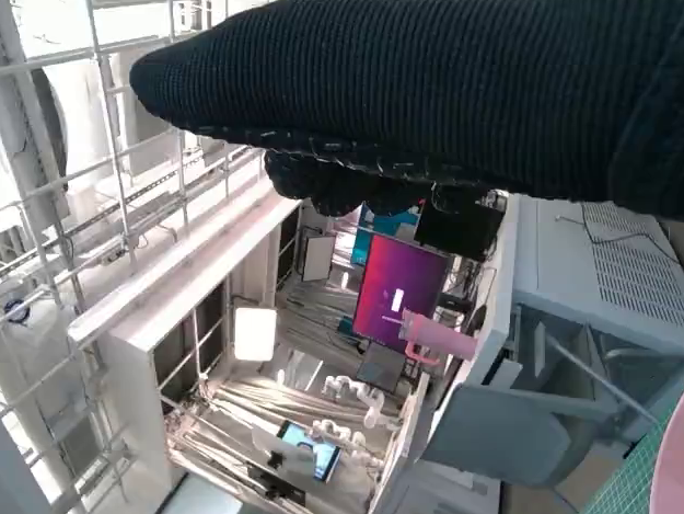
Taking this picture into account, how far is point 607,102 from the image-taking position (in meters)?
0.055

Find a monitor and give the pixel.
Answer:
[401,290]

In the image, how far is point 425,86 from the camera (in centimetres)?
6.4

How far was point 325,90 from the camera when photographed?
0.069 m

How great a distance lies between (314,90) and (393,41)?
0.014m

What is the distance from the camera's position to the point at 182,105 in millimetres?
82

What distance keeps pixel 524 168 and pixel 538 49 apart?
15 mm

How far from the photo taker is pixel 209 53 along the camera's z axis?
77 millimetres

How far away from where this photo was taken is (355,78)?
0.219 feet

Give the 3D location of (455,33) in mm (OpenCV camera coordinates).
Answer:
(16, -31, 62)

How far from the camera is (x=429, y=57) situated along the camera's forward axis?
0.063 metres

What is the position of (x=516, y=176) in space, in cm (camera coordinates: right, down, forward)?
(2.5, -1.2, 6.4)

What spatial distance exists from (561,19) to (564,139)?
15 millimetres

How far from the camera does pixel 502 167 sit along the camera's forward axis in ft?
0.210
